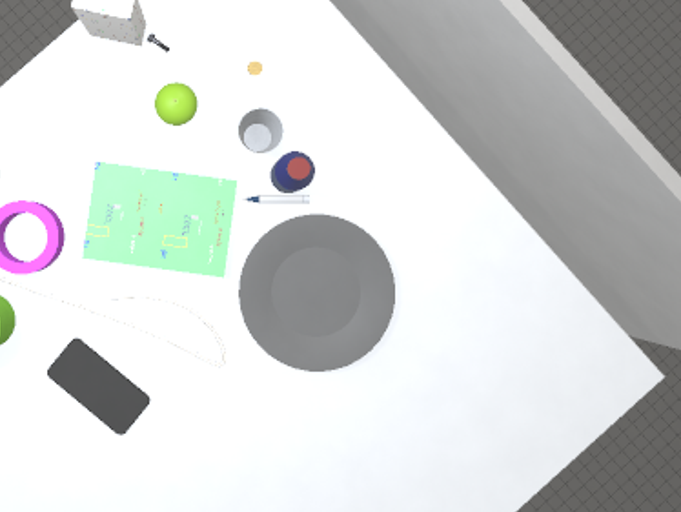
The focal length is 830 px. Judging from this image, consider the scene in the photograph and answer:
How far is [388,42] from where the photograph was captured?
1.425 m

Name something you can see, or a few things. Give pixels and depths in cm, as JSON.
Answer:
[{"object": "plate", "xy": [317, 292], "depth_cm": 129.2}]

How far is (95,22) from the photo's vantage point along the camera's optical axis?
1129mm

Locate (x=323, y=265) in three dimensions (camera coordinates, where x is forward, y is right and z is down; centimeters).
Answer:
(129.1, -2.8, 1.4)

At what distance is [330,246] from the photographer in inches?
50.82

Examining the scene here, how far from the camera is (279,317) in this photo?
128.4cm

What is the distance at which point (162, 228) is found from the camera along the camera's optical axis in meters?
1.236

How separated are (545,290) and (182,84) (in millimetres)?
643

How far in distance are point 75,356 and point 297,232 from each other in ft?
1.278

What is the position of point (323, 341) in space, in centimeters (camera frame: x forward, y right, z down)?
(129.3, -2.8, 13.1)

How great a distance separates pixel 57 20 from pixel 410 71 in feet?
3.440

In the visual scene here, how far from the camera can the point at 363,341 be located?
1.295 meters

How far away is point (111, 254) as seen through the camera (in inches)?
48.28

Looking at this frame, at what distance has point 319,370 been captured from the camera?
1.284 m

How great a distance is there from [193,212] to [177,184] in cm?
4.9
